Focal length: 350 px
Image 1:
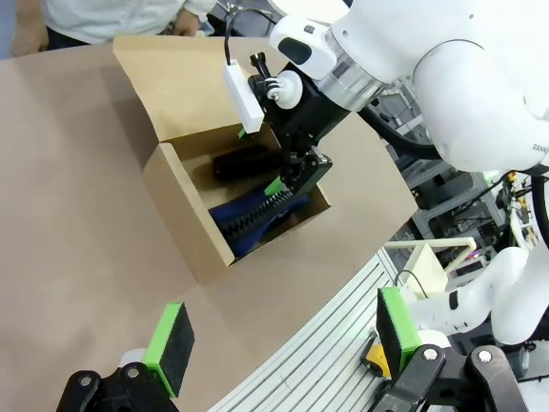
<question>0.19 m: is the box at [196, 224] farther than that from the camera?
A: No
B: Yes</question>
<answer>B</answer>
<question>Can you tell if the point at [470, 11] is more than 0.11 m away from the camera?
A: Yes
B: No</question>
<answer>A</answer>
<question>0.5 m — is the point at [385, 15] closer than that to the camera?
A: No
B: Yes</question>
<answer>B</answer>
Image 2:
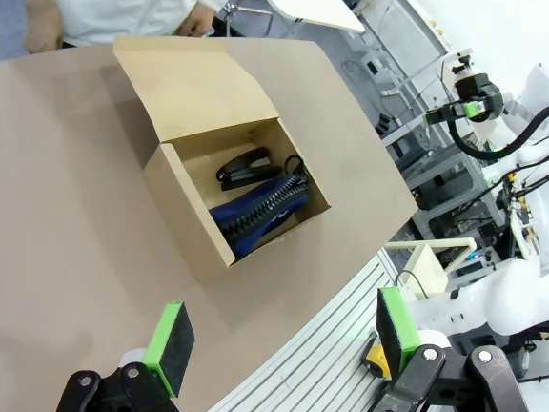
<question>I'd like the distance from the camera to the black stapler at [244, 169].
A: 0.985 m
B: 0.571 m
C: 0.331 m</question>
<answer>B</answer>
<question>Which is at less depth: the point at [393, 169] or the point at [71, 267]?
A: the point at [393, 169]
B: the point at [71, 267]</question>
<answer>B</answer>
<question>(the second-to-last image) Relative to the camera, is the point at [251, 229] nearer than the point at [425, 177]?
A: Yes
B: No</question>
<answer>A</answer>
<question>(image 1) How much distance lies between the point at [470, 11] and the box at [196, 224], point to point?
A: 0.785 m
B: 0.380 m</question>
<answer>B</answer>
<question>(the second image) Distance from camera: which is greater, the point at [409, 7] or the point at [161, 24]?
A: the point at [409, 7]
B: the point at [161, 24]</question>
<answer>A</answer>
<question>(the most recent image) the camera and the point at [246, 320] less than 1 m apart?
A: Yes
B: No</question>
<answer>A</answer>
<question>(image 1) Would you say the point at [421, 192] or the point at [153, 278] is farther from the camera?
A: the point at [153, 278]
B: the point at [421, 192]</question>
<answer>B</answer>
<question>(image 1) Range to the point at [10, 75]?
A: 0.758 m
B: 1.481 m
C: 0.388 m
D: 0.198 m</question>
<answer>C</answer>
